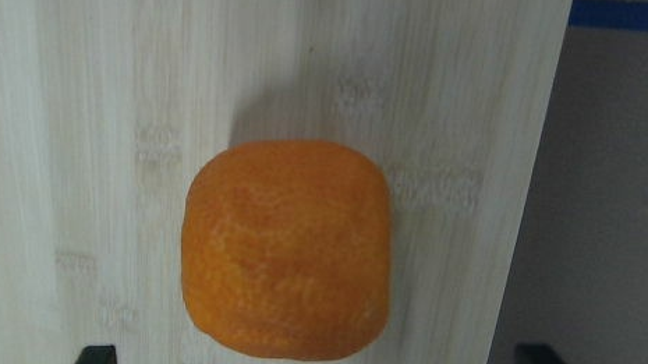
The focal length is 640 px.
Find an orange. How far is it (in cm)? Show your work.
Position in the image: (284, 232)
Opposite edges: (285, 141), (285, 357)
Size in pixels = 357 - 141 = 216 px
Physical size ~ 6.8 cm
Distance from the camera = focal length * physical size / size in pixels = 640 * 6.8 / 216 = 20.1 cm
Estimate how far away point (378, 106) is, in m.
0.223
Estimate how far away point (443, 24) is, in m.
0.208
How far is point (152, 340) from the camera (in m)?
0.285
